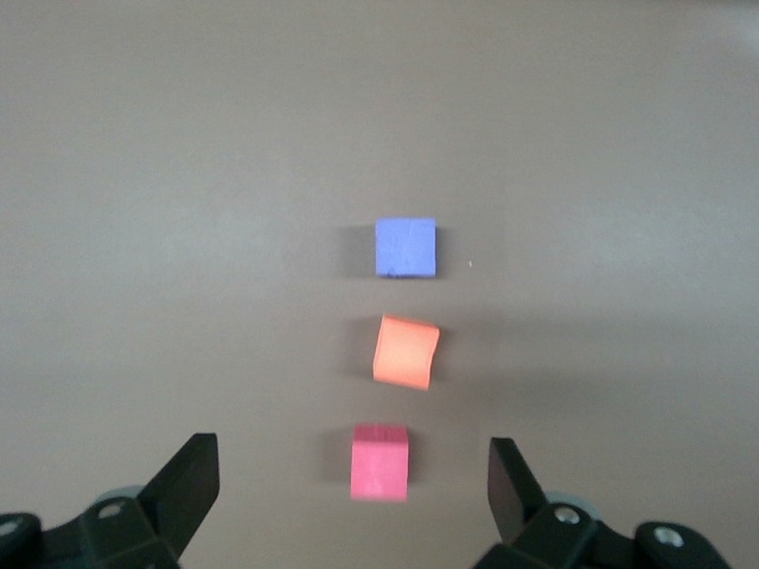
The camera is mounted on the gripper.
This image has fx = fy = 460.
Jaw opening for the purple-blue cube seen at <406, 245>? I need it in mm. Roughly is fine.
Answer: around 63 mm
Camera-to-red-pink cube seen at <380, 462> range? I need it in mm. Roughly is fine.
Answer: around 486 mm
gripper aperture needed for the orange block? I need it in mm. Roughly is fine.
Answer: around 62 mm
